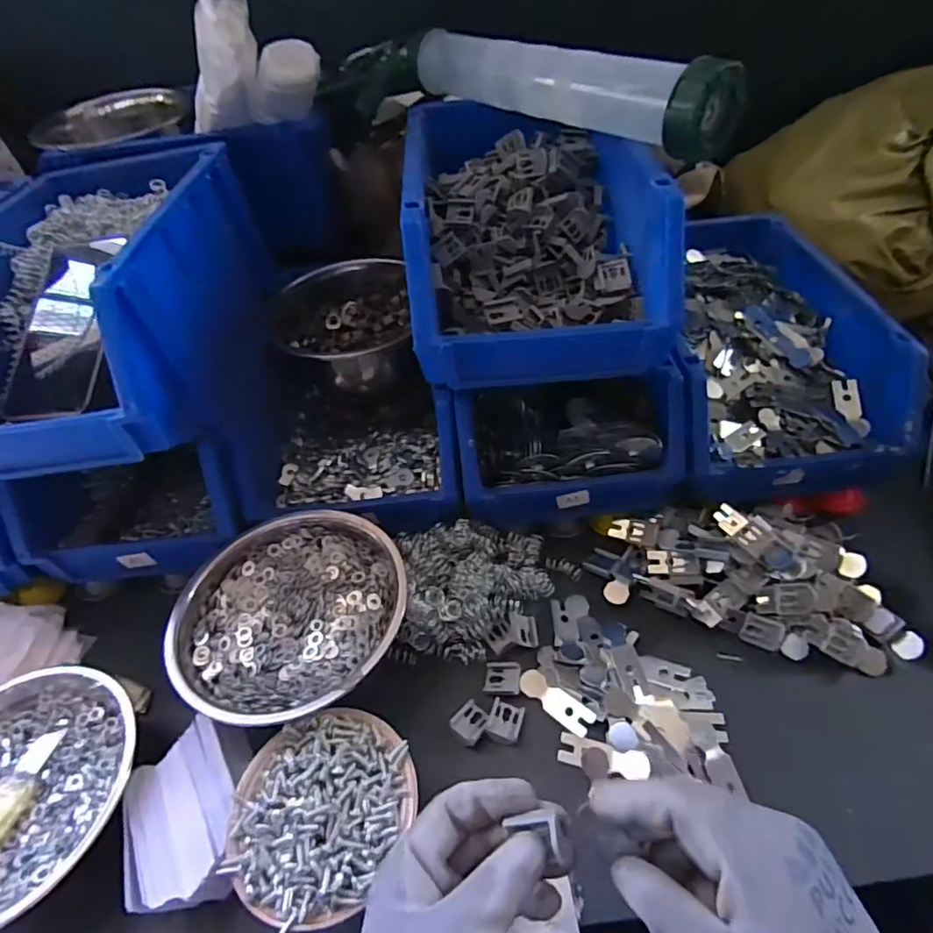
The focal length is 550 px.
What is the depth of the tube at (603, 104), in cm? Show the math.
Edges: (419, 82), (742, 112)
True size ≈ 29.6 cm
Apparent size = √((742 - 419)² + (112 - 82)²) = 324 px
Distance = focal length × true size / apparent size = 550 × 29.6 / 324 = 50.2 cm
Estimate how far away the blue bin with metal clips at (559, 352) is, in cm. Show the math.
Edges: (476, 104), (476, 389)
True size ≈ 25.2 cm
Apparent size = 389 - 104 = 285 px
Distance = focal length × true size / apparent size = 550 × 25.2 / 285 = 48.6 cm
